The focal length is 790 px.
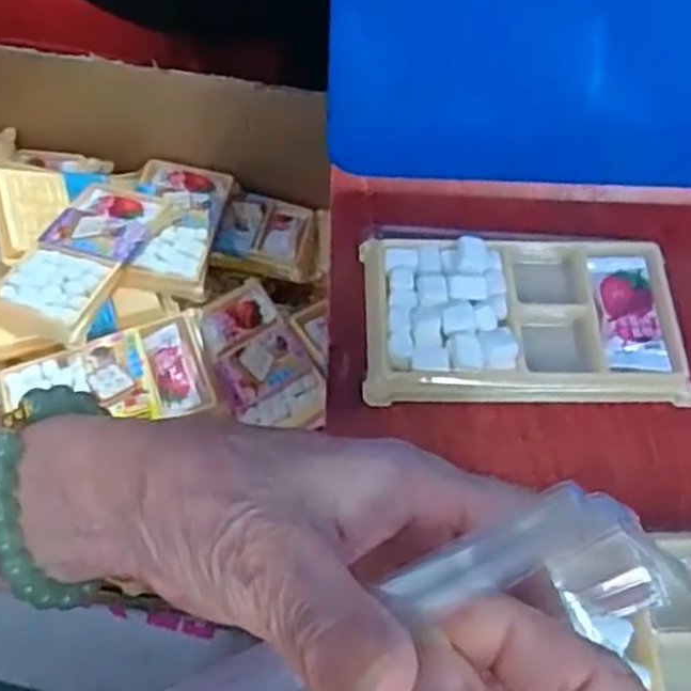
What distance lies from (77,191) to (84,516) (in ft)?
1.397

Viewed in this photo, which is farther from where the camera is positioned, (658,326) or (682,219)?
(682,219)

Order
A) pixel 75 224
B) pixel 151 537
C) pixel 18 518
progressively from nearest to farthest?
1. pixel 151 537
2. pixel 18 518
3. pixel 75 224

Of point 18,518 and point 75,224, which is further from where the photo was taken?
point 75,224

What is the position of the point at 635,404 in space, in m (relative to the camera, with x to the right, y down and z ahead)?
(0.122, 0.025, 0.331)

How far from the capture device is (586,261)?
35.2 centimetres

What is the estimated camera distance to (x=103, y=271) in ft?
1.729

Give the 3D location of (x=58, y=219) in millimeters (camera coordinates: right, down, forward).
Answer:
(-203, -89, 559)

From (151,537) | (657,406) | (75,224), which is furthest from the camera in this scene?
(75,224)

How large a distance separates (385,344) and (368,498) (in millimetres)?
134

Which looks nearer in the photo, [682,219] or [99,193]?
[682,219]

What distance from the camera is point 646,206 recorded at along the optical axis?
376 millimetres

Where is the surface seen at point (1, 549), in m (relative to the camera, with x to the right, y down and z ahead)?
(-0.098, 0.058, 0.226)

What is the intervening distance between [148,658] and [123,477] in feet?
1.593

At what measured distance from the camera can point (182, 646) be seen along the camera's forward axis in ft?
2.061

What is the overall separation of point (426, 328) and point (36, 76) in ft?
1.356

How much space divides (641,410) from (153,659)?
46.0cm

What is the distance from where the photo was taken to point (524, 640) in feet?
0.531

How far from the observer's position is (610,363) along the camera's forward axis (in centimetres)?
32.8

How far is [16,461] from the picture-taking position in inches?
8.78

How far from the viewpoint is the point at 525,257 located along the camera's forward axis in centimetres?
35.3

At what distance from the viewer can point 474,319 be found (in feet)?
1.070

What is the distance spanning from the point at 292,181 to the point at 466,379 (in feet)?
1.192
